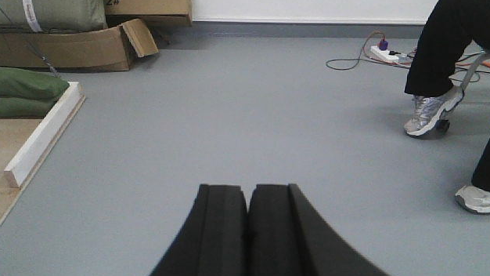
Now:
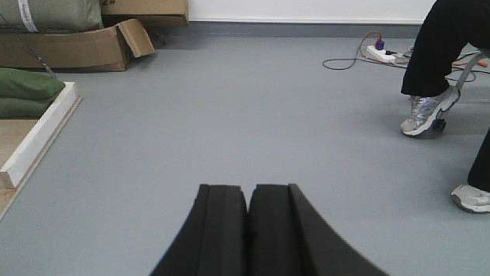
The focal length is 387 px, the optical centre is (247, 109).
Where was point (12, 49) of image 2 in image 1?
[17, 48]
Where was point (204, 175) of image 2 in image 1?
[207, 174]
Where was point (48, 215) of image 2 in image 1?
[52, 214]
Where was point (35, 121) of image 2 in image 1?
[39, 120]
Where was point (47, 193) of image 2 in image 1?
[51, 192]
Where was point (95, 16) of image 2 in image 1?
[99, 16]
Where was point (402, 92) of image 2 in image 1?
[406, 91]
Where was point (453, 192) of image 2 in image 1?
[457, 193]
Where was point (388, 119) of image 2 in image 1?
[392, 119]
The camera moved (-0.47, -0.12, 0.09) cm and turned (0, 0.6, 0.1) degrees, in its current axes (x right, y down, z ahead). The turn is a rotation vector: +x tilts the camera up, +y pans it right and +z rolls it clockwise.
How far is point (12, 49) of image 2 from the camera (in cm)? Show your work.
In image 1: (17, 48)
Lens distortion: small
With the camera's turn undone = (17, 48) rotated by (0, -0.6, -0.1) degrees = (11, 48)
Parallax in x = 11 - 12 = -1 px, too small to triangulate
Depth ≈ 211.4 cm
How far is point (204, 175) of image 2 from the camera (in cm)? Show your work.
In image 1: (207, 174)
Lens distortion: small
With the camera's turn undone = (207, 174) rotated by (0, -0.6, -0.1) degrees = (203, 174)
Parallax in x = 203 - 204 = -1 px, too small to triangulate
Depth ≈ 149.6 cm
